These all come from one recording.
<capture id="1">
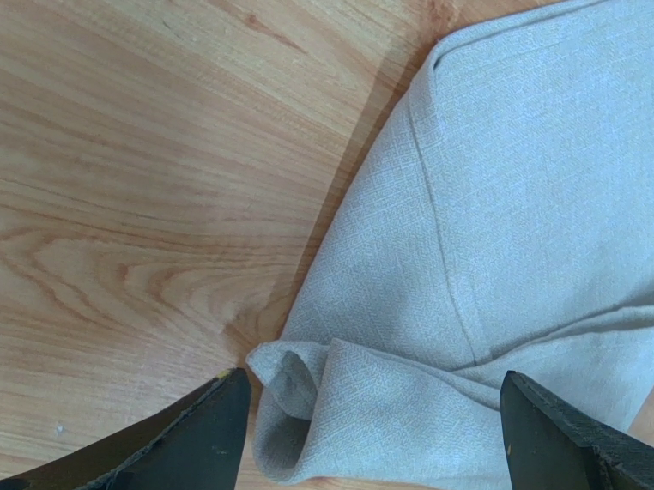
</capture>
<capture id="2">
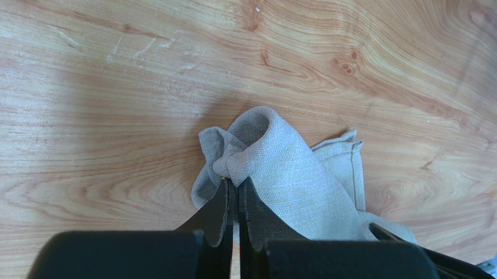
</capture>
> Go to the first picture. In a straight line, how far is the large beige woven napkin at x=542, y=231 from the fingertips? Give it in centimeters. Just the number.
14.1
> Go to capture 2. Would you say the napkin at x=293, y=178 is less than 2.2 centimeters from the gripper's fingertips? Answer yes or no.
No.
